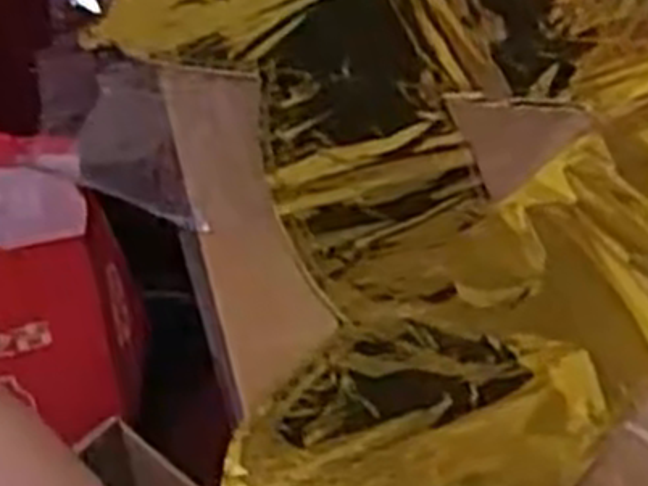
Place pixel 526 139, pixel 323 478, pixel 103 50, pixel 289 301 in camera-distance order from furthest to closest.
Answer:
pixel 103 50, pixel 526 139, pixel 289 301, pixel 323 478

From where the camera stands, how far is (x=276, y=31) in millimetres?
654

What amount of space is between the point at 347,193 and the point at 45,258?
0.506 m

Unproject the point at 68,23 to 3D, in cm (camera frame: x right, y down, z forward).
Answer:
(-14.8, -12.8, 71.8)

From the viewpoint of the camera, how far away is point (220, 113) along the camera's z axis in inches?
23.43

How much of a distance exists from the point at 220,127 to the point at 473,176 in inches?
4.75

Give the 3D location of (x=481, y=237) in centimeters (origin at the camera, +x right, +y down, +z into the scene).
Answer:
(7.0, -0.3, 55.5)

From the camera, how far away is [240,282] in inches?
21.24

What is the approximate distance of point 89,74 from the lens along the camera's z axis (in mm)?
650

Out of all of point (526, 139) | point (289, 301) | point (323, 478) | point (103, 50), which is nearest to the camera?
point (323, 478)

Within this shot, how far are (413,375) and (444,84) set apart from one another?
0.584ft

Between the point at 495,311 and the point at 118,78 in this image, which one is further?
the point at 118,78

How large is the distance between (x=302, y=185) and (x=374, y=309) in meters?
0.076

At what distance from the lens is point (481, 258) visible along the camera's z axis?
546mm

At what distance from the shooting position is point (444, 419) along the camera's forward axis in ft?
1.619

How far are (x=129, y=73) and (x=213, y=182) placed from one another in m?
0.107

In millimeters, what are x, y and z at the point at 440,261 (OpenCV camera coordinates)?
(51, 8, 547)

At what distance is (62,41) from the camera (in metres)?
0.689

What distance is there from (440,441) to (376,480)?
1.17 inches

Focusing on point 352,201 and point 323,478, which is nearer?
point 323,478

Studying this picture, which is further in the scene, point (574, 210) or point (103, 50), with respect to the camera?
point (103, 50)

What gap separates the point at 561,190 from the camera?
0.566 m

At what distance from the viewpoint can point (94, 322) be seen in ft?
3.340
